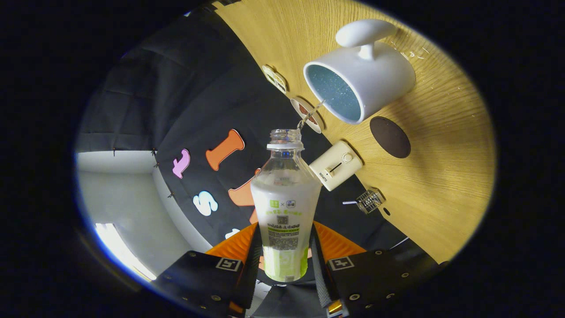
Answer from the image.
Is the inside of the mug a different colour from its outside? Yes, it is.
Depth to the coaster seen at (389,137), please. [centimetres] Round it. 18 centimetres
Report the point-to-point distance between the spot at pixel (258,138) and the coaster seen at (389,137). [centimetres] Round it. 66 centimetres
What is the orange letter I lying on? The orange letter I is lying on a black surface.
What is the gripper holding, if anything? The gripper is holding a clear plastic bottle with a printed label.
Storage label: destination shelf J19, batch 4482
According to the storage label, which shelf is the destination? The destination is shelf J19.
